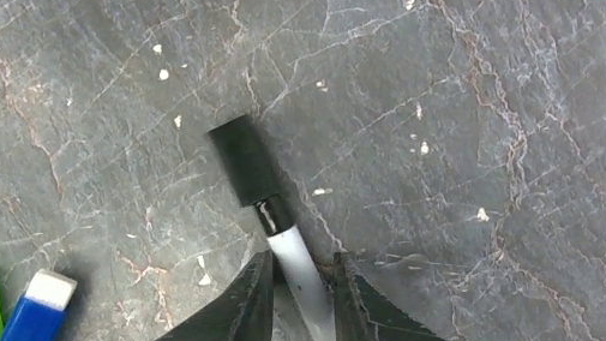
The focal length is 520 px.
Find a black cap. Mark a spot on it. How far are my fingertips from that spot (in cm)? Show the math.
Where the fingertips would meet: pixel (303, 263), depth ~ 15.0 cm
Black cap: pixel (239, 145), depth ~ 14.4 cm
Ahead = object depth - fingertip depth = 14.4 - 15.0 = -0.6 cm
Right of the fingertips ~ -1.8 cm
Down from the fingertips ~ -3.3 cm
Distance = sqrt(ahead**2 + right**2 + down**2) = sqrt((-0.6)**2 + (-1.8)**2 + (-3.3)**2) = 3.8 cm
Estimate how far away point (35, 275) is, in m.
0.14
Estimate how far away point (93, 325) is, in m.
0.16
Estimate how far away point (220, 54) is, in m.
0.15
